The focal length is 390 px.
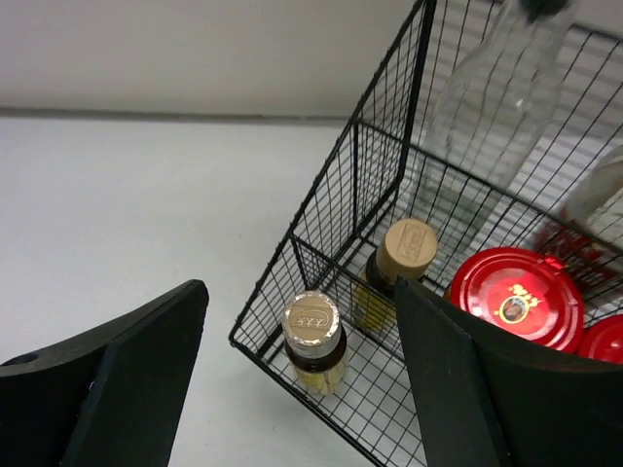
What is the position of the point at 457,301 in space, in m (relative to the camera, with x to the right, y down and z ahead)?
(0.077, 0.035, 0.205)

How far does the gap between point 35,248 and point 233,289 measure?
9.78 inches

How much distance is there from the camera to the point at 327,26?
0.40 metres

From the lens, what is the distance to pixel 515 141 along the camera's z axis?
0.20 metres

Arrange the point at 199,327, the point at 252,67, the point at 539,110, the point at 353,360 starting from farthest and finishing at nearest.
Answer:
1. the point at 252,67
2. the point at 353,360
3. the point at 539,110
4. the point at 199,327

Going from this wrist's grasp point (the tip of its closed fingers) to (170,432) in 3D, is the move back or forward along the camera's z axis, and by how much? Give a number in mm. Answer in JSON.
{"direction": "back", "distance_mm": 36}

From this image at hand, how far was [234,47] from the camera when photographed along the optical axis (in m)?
0.44

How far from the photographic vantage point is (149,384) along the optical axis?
0.323 feet

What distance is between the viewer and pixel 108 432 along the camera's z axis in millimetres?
79

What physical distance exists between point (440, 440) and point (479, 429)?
28mm

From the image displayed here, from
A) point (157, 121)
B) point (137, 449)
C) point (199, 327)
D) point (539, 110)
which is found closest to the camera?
point (137, 449)

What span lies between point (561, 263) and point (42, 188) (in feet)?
1.84

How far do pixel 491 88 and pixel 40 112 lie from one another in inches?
24.30

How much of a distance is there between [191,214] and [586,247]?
0.38 m

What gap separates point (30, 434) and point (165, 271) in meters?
0.37

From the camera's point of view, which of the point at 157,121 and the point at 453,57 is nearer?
the point at 453,57

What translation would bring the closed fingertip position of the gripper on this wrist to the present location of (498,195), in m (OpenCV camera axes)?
(0.107, -0.042, 0.060)

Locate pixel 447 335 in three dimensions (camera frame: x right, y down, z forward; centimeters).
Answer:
(3.2, 2.4, 9.1)

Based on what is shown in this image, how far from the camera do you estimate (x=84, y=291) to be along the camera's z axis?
41.2 centimetres

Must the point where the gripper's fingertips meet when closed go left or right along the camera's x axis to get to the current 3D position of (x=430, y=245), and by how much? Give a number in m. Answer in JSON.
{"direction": "right", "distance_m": 0.066}

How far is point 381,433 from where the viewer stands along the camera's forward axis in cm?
32.6

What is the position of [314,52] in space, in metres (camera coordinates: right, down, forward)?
(0.002, -0.208, 0.432)

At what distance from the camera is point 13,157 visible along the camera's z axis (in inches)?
20.26

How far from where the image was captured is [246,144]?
0.49 metres

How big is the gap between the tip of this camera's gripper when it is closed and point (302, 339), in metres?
0.04

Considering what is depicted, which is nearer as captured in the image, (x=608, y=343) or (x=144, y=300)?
(x=608, y=343)

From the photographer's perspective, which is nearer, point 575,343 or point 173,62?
point 575,343
